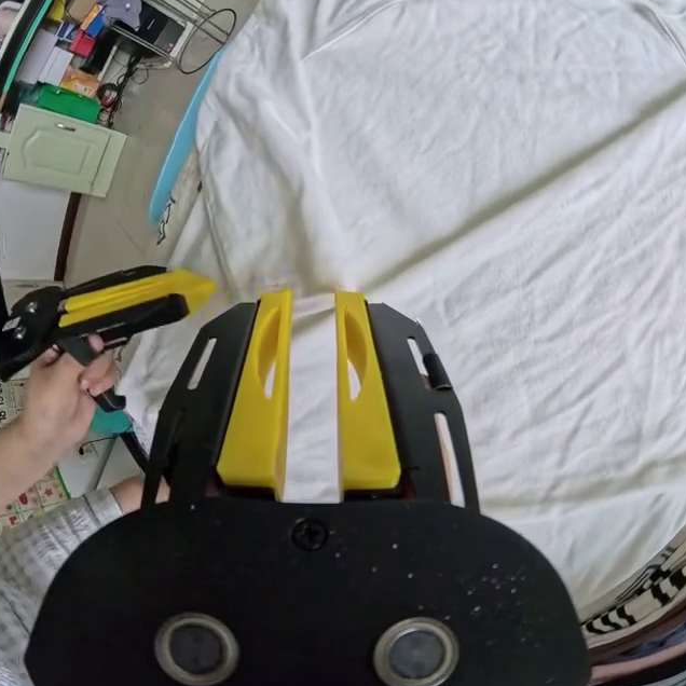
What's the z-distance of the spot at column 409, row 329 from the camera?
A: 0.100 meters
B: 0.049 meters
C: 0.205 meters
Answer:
A
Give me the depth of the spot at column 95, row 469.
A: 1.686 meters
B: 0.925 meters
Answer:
B
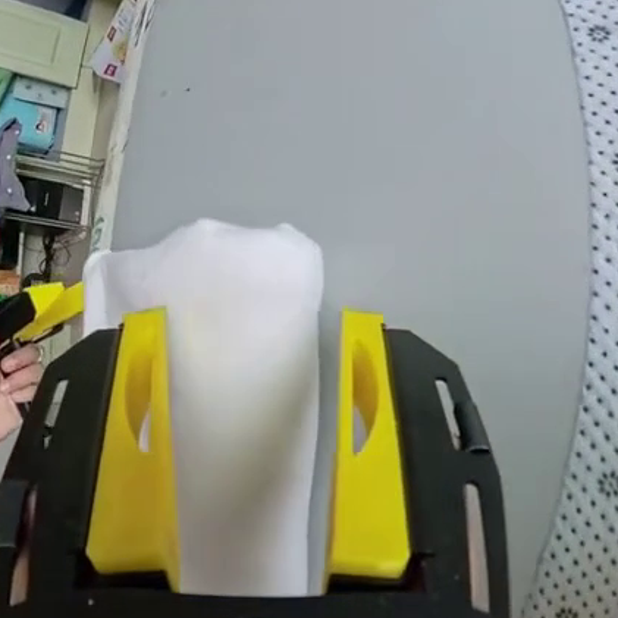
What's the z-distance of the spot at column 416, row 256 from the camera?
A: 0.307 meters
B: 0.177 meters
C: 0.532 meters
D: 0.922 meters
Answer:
B
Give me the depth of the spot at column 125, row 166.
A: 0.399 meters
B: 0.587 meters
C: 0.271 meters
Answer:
A
